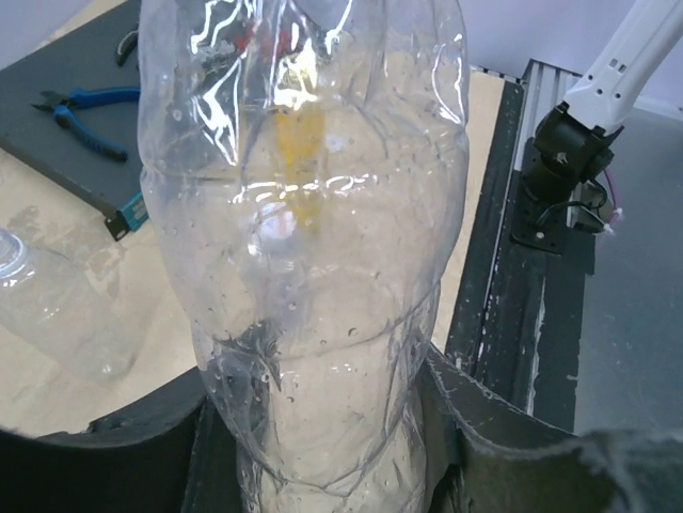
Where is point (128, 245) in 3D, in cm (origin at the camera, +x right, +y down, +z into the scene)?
(-24.9, -1.3, 54.9)

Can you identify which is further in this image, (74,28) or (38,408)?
(74,28)

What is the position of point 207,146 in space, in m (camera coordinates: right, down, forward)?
(-0.027, -0.022, 0.095)

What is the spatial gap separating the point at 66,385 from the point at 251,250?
464 millimetres

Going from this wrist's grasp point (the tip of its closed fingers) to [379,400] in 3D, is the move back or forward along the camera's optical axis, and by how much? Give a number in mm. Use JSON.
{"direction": "back", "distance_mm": 46}

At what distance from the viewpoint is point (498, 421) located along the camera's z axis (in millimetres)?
75

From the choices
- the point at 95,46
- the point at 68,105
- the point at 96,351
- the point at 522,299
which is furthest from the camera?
the point at 95,46

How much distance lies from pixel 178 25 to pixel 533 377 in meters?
0.499

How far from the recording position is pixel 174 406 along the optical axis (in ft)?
0.271

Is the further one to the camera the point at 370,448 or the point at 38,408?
the point at 38,408

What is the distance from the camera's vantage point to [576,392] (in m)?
0.486

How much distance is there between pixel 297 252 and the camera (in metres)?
0.095

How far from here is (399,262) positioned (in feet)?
0.329

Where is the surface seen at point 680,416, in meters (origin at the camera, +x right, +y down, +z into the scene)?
(0.369, 0.174, 0.479)

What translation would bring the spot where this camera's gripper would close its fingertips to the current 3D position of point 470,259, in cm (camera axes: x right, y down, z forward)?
(16.4, -2.2, 42.8)

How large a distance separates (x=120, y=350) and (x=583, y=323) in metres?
0.505

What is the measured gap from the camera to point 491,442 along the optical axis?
2.34 inches

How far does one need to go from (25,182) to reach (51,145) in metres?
0.066

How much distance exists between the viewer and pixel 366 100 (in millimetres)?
98

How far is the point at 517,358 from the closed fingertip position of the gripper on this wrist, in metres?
0.417

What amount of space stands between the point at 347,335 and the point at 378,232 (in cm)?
2.3

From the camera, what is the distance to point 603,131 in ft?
1.600

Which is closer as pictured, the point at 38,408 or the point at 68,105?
the point at 38,408

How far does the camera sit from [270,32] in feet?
0.307

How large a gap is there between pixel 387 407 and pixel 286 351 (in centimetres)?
2.7

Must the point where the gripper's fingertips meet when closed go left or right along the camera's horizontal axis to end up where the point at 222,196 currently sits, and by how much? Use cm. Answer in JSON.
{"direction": "left", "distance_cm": 2.4}

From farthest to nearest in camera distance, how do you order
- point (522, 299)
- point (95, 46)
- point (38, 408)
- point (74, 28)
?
point (74, 28) > point (95, 46) > point (522, 299) > point (38, 408)
